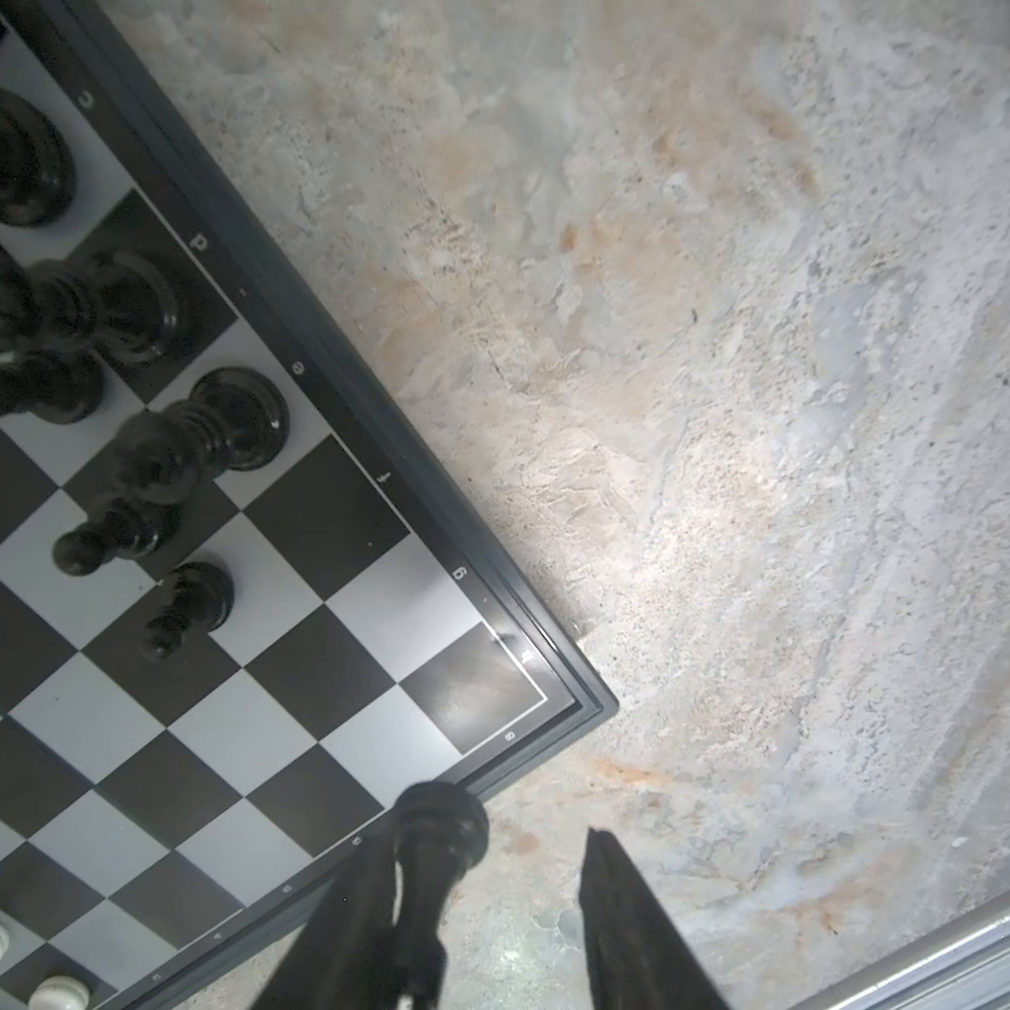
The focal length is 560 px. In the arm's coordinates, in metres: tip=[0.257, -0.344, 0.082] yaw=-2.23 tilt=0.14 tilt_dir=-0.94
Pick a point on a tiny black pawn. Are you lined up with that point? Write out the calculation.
Tiny black pawn: at (200, 587)
Spot straight below the gripper: (482, 853)
Error right in the picture ≈ -0.061 m
Error up in the picture ≈ 0.027 m
Picture right, in the arm's axes = (cos(yaw), sin(yaw)) = (cos(-2.23), sin(-2.23)) = (-0.612, -0.790)
Picture up, in the arm's axes = (-sin(yaw), cos(yaw)) = (0.790, -0.612)
Move = error right * picture right + error up * picture up = -0.061 * (-0.612, -0.790) + 0.027 * (0.790, -0.612) = (0.059, 0.032) m
Goal = tip + move = (0.257, -0.344) + (0.059, 0.032) = (0.316, -0.312) m
Distance to move = sqrt(0.059^2 + 0.032^2) = 0.067 m
Lined up (within 0.02 m)? 0.067 >= 0.02, so no
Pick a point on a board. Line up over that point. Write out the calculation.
Board: at (105, 797)
Spot straight below the gripper: (482, 853)
Error right in the picture ≈ -0.100 m
Error up in the picture ≈ -0.034 m (measured parallel to the ground, though from here the point appears above the landing spot)
Picture right, in the arm's axes = (cos(yaw), sin(yaw)) = (cos(-2.23), sin(-2.23)) = (-0.612, -0.790)
Picture up, in the arm's axes = (-sin(yaw), cos(yaw)) = (0.790, -0.612)
Move = error right * picture right + error up * picture up = -0.100 * (-0.612, -0.790) + (-0.034) * (0.790, -0.612) = (0.034, 0.100) m
Goal = tip + move = (0.257, -0.344) + (0.034, 0.100) = (0.291, -0.244) m
Distance to move = sqrt(0.034^2 + 0.100^2) = 0.106 m
Already lined up (within 0.02 m)? 0.106 >= 0.02, so no
